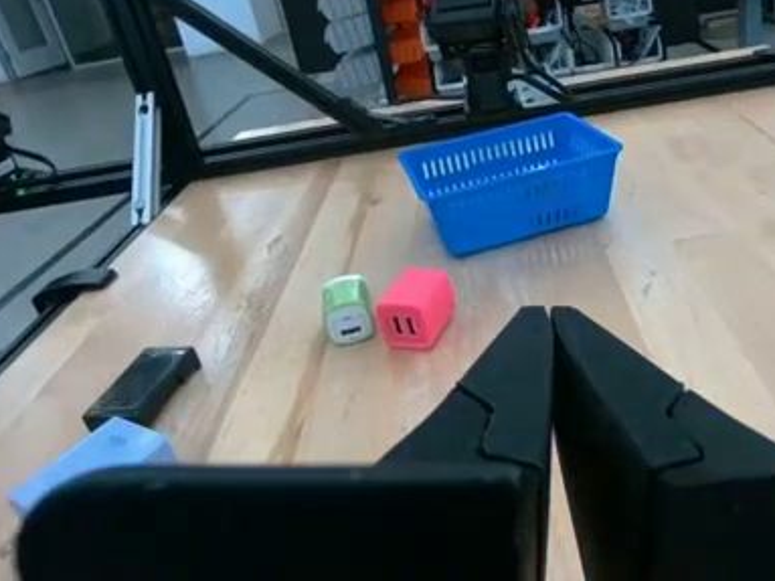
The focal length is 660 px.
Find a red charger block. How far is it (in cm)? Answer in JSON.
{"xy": [413, 308], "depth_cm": 37.5}
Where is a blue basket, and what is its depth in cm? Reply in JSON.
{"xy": [512, 183], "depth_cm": 46.3}
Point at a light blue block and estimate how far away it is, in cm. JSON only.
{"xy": [122, 442], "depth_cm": 31.3}
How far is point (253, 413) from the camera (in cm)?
36.0
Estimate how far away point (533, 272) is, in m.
0.447
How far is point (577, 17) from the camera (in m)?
2.201
